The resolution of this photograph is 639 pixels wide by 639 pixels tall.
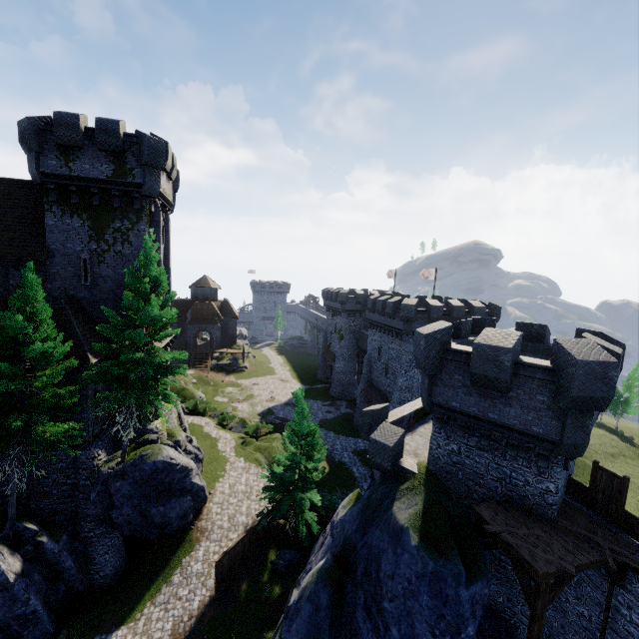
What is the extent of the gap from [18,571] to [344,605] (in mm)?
16537

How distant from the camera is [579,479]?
108 ft

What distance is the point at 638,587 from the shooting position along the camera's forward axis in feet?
33.9

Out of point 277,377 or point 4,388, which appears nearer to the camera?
point 4,388

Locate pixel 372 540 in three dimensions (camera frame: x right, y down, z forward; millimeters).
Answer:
(2440, 10102, 14594)

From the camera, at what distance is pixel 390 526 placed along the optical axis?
45.8ft

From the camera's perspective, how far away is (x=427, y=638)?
11250 mm

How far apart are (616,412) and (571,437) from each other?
54.4 meters

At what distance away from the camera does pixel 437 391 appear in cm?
1423

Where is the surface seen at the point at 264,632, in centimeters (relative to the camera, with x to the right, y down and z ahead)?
(-306, 1730, 1766)

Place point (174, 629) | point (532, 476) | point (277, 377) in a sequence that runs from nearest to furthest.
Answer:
point (532, 476)
point (174, 629)
point (277, 377)

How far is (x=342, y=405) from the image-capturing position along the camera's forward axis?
48.8 meters

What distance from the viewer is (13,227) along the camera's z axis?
2080cm

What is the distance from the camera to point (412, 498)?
14.2 metres

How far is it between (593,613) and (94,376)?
23.9 m

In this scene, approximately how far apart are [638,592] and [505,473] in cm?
461

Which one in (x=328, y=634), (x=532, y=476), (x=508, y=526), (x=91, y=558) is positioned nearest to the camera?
(x=508, y=526)

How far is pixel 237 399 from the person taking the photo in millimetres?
47844

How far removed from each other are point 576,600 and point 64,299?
30.4m

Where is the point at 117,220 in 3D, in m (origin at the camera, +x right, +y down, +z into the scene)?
(-13.65, -6.70, 21.56)

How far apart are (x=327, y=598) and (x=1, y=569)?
15.7 metres

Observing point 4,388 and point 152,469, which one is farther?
point 152,469

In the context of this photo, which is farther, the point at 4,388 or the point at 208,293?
the point at 208,293
